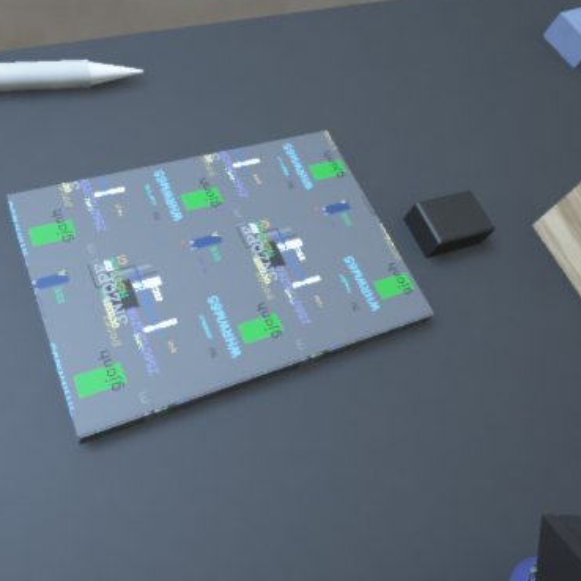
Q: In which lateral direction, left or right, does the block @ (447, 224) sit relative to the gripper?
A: In this image, the block @ (447, 224) sits on the gripper's right.
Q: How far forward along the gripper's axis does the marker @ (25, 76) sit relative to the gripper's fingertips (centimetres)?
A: Along the tool axis, the marker @ (25, 76) sits beyond the tool tip by 32.3 centimetres.
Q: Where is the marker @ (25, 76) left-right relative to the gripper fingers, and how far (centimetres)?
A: The sideways correction needed to align the end effector with the marker @ (25, 76) is 14.7 centimetres to the left.
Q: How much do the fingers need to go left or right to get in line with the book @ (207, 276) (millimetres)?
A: Seen from the wrist camera, the book @ (207, 276) is offset from the fingertips by 22 millimetres to the left.
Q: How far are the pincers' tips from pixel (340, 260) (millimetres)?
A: The straight-line distance between the gripper tips and pixel (340, 260) is 289 millimetres.
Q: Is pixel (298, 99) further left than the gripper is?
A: No
